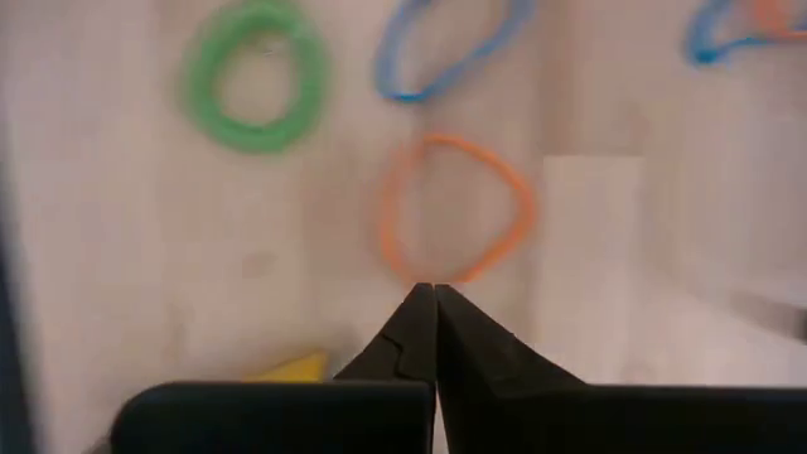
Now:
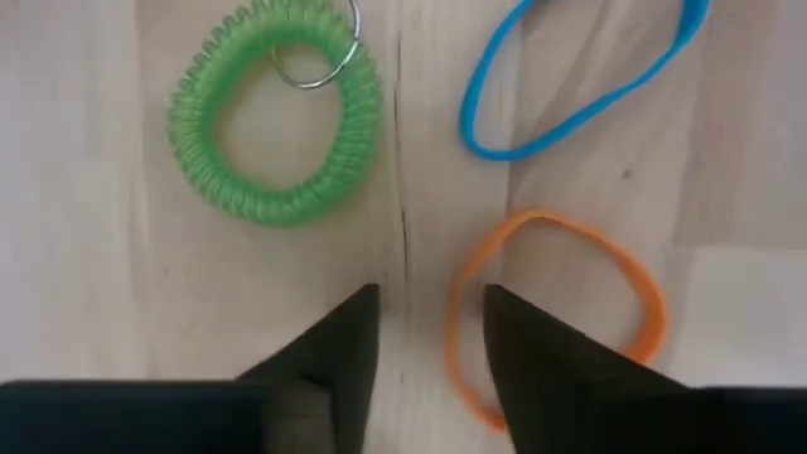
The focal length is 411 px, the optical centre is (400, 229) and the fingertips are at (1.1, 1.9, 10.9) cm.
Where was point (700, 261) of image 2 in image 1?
[550, 164]
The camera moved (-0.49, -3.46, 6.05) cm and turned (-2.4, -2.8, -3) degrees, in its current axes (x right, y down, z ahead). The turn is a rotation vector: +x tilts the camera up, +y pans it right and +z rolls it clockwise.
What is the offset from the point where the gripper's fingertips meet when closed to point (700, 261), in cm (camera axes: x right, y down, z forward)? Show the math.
Same point in image 1: (550, 164)
Lens distortion: small
With the camera's turn undone = (550, 164) rotated by (2.4, 2.8, 3) degrees = (578, 153)
Parallax in x = 578 − 700 = -122 px
Pixels from centre = 578 − 400 = 178 px
Depth = (focal length × move right − pixels from centre × move ahead) / parallax = (411 × (-0.49) − 178 × 6.05) / (-122) = (-201.39 − 1076.9) / (-122) = -1278.29 / (-122) = 10.5 cm
Right of the camera = (x − centre x) × depth / focal length = (700 − 400) × 10.5 / 411 = 7.7 cm
Down from the camera = (y − centre y) × depth / focal length = (261 − 229) × 10.5 / 411 = 0.8 cm
Offset = (right, down, depth) − fingertips = (7.7, 0.8, 10.5) − (1.1, 1.9, 10.9) = (6.6, -1.1, -0.4) cm
Is that point where the fingertips would close? no
